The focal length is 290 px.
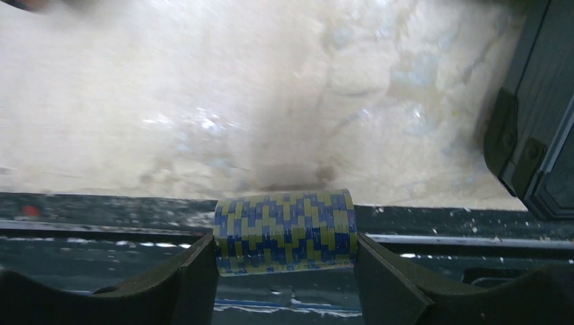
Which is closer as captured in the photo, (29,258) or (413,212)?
(413,212)

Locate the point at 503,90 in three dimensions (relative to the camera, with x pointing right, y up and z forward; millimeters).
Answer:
(104, 37, 142)

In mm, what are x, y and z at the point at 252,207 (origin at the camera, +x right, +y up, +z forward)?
(-18, -19, 136)

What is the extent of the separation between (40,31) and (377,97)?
7.25 inches

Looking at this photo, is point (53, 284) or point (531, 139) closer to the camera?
point (531, 139)

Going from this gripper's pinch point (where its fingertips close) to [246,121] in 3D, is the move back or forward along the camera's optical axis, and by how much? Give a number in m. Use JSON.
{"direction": "forward", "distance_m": 0.027}

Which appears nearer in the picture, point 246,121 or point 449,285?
point 449,285

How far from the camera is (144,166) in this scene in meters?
0.193

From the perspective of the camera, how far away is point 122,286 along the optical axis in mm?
76

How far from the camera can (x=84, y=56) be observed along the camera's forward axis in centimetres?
16.0

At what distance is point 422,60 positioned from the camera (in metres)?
0.151

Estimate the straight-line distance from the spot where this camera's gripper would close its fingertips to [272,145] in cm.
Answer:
6.0

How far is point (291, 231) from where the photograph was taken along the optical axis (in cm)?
12.8

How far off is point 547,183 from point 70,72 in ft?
0.808

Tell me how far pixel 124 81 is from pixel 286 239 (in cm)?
12.8

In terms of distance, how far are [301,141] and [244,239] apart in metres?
0.072

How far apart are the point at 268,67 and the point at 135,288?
122mm

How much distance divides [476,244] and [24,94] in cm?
31.3

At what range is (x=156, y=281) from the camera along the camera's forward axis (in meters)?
0.079

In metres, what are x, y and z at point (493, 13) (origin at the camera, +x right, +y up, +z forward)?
(0.096, 0.073, 0.138)

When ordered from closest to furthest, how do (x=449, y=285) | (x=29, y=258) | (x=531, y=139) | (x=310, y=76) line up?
(x=449, y=285)
(x=531, y=139)
(x=310, y=76)
(x=29, y=258)

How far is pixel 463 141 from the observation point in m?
0.171

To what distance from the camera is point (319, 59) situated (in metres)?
0.154

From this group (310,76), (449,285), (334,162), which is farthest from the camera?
(334,162)

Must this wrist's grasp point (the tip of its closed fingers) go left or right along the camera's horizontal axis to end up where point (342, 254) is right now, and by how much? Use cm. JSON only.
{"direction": "right", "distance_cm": 2.5}

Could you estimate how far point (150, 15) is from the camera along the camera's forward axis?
148mm

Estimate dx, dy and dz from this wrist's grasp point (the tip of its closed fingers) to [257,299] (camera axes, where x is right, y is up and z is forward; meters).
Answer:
(-0.027, -0.075, 0.098)
